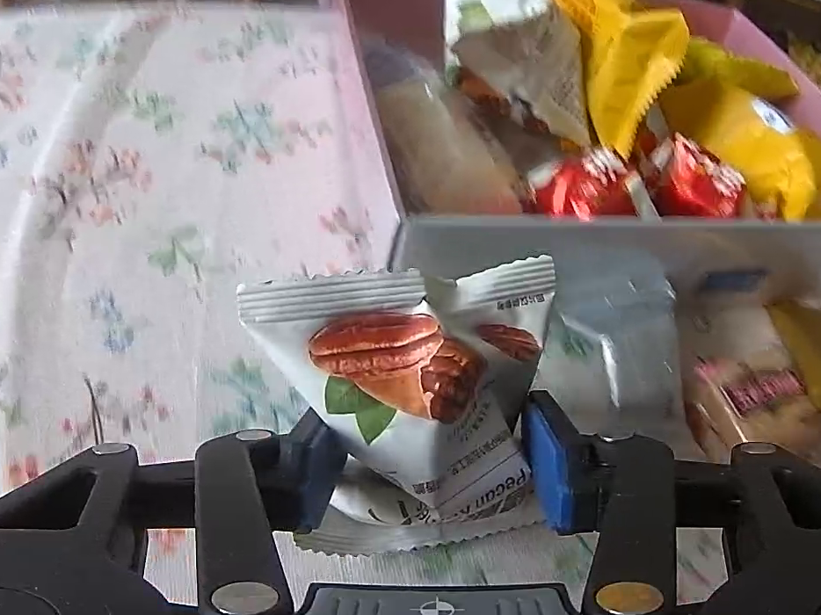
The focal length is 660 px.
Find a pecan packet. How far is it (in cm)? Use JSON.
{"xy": [417, 369], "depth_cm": 12.2}
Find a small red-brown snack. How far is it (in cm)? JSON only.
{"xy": [690, 183], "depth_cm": 23.9}
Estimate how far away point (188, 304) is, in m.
0.198
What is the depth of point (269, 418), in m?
0.177
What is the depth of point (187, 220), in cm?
22.2
